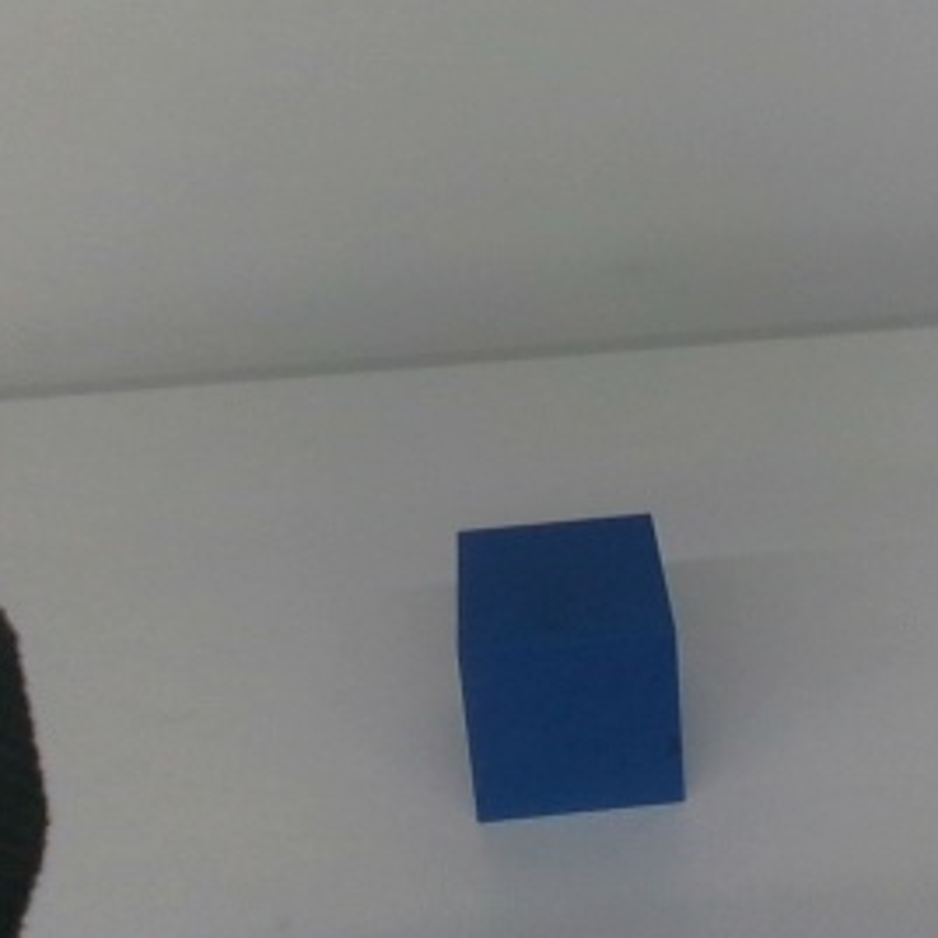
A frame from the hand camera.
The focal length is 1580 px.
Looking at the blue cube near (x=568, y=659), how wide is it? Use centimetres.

4.8cm

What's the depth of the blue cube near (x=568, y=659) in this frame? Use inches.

13.9in

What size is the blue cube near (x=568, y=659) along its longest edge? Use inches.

2.7in

